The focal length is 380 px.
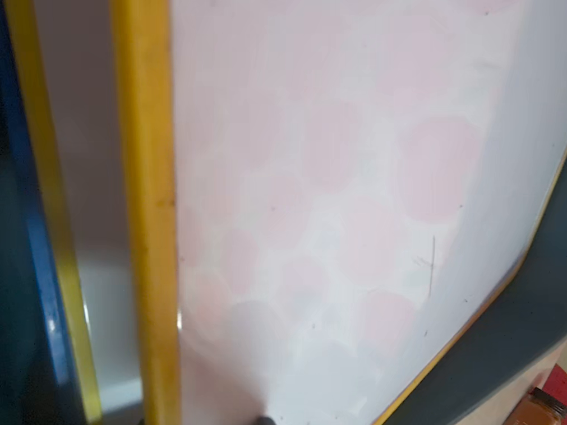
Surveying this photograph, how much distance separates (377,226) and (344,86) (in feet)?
0.12

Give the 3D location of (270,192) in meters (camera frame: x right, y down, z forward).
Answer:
(-0.003, -0.003, 0.070)

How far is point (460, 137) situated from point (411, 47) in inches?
1.43

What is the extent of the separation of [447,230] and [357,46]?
0.08 m

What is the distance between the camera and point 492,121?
124mm

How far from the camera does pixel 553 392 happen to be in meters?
0.74

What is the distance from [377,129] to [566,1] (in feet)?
0.28

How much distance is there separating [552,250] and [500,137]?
15.8cm

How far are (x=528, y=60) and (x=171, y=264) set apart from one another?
4.75 inches

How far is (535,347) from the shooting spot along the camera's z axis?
24.2cm

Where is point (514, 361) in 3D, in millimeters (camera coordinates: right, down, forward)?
(119, 75, 228)

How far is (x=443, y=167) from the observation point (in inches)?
4.39

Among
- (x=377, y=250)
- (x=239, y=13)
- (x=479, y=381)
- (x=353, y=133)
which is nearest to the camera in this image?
(x=239, y=13)

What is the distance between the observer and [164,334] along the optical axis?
0.205 ft

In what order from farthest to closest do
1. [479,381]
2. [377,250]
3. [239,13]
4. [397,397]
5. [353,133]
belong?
[479,381] → [397,397] → [377,250] → [353,133] → [239,13]

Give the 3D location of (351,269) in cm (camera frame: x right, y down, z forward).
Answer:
(1.6, 1.3, 9.9)

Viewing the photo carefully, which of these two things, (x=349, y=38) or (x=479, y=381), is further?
(x=479, y=381)

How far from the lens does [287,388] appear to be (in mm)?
102

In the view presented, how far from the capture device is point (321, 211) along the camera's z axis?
82 mm

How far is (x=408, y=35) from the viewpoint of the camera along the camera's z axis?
0.272ft

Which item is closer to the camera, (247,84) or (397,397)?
(247,84)

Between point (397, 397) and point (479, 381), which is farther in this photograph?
point (479, 381)

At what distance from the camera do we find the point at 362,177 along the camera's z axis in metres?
0.09
